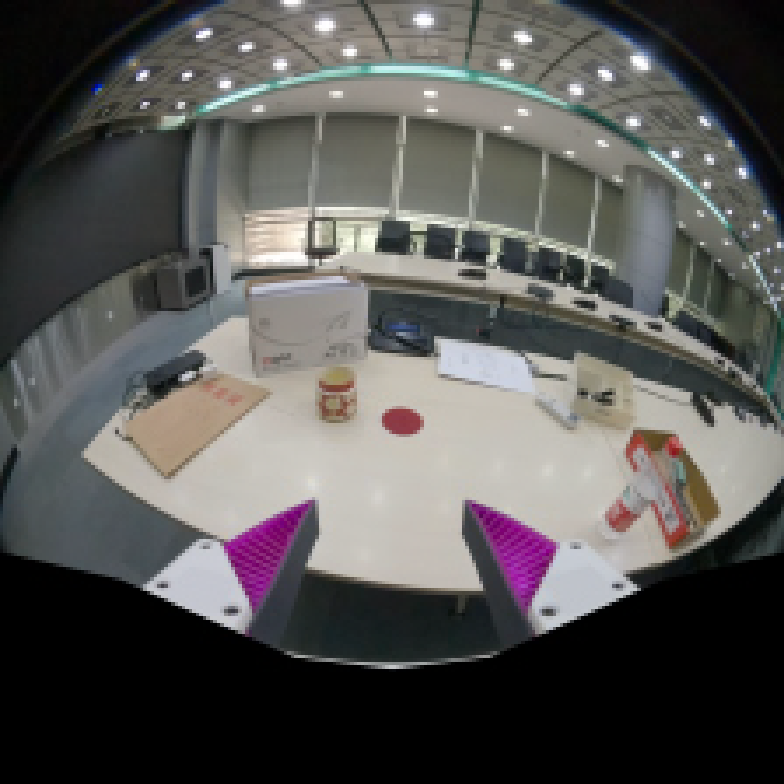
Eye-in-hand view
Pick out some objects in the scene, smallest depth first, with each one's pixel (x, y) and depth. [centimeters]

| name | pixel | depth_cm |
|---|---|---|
| white red bottle | [638, 495] | 35.1 |
| brown paper envelope | [176, 428] | 54.9 |
| red patterned cup | [337, 390] | 60.1 |
| red round coaster | [400, 421] | 66.5 |
| white cardboard box | [295, 323] | 72.2 |
| beige box | [593, 372] | 78.2 |
| white paper | [470, 362] | 91.0 |
| black office chair | [621, 292] | 271.7 |
| black office chair | [512, 253] | 450.8 |
| black office chair | [393, 236] | 452.3 |
| black office chair | [439, 243] | 454.5 |
| black office chair | [474, 246] | 461.6 |
| black office chair | [547, 260] | 466.2 |
| black office chair | [327, 246] | 477.2 |
| black office chair | [596, 281] | 489.8 |
| black office chair | [575, 271] | 490.1 |

